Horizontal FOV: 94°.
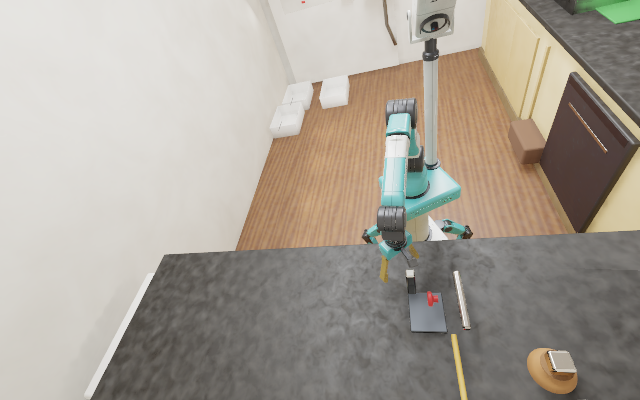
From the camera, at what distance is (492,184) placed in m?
2.321

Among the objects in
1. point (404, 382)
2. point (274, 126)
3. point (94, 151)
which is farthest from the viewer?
point (274, 126)

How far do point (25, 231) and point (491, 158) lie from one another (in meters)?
2.931

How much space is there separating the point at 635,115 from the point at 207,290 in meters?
1.973

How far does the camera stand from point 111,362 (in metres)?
1.177

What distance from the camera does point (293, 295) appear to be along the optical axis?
1.154m

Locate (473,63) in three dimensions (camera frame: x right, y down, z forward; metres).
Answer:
(1.777, -1.580, 3.480)

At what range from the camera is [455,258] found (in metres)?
1.077

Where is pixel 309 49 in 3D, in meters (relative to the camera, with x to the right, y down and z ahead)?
(-0.135, -1.935, 3.866)

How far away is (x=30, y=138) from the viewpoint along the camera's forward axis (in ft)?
4.039

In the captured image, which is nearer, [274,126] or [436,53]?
[436,53]

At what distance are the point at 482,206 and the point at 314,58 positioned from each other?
2869 mm

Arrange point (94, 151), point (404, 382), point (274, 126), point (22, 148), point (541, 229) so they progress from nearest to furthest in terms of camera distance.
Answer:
point (404, 382) → point (22, 148) → point (94, 151) → point (541, 229) → point (274, 126)

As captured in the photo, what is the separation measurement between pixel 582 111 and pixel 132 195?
2.523 metres

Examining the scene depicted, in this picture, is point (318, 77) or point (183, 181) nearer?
point (183, 181)

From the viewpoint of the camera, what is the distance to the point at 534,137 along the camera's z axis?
7.266 ft

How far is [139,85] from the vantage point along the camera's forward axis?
5.839ft

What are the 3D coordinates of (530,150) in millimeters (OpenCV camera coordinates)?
(1516, -356, 2165)

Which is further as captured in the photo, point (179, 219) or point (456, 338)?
point (179, 219)

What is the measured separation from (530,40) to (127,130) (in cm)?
279.0

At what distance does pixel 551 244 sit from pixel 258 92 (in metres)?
3.028

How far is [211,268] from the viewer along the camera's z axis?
135.2 centimetres

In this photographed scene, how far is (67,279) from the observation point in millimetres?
1315
